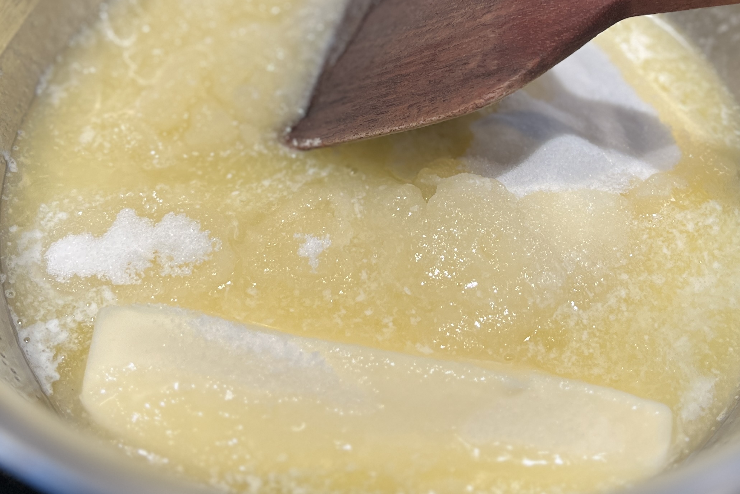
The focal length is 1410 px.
1. What depth does the camera see the flat spatula head at?
[1] 126.0 cm
[2] 76.3 cm
[3] 46.2 cm
[4] 28.0 cm
4
2. Depth estimate for the butter stick, please.
[1] 16.2 cm
[2] 10.6 cm
[3] 24.7 cm
3
3. Find the distance between the surface at x=439, y=481 and the camera.
[1] 37.0 cm
[2] 16.2 cm
[3] 24.5 cm
[4] 55.8 cm
3
4. Does the surface at x=472, y=207 fall at a range of less than 50 cm from the camera?
[1] Yes
[2] No
1
